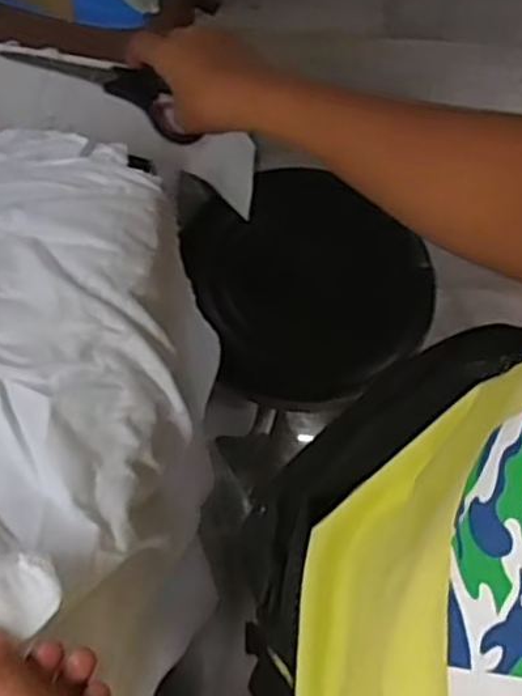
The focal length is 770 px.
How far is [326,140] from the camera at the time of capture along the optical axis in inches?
18.66

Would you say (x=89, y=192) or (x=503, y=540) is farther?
(x=89, y=192)

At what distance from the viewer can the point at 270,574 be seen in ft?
1.25

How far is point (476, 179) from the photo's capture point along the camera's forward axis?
428 mm

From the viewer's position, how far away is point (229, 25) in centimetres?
164.1

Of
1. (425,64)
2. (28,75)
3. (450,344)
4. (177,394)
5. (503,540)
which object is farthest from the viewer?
(425,64)

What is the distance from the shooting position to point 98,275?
1.499 ft

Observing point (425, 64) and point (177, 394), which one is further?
point (425, 64)

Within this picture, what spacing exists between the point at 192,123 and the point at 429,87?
4.159ft

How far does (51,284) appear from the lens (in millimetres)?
443

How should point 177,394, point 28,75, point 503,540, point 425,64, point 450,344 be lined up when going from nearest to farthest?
point 503,540 → point 450,344 → point 177,394 → point 28,75 → point 425,64

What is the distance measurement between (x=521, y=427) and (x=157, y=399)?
28.4 cm

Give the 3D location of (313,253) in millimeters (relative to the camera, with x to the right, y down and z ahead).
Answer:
(64, -118, 976)

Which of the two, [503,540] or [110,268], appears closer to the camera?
[503,540]

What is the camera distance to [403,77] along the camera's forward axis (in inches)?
65.26

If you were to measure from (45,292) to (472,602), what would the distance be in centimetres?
30.5

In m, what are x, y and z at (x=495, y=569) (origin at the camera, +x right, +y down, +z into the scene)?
(0.067, 0.064, 0.223)

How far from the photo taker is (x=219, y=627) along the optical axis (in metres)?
0.92

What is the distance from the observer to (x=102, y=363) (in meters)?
0.45

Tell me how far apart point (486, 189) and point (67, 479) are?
0.28m

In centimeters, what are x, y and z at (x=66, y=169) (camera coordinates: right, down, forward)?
(-12.5, -11.4, 48.5)

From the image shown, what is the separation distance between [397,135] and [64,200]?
0.20 metres

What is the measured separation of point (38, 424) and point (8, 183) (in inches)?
6.17
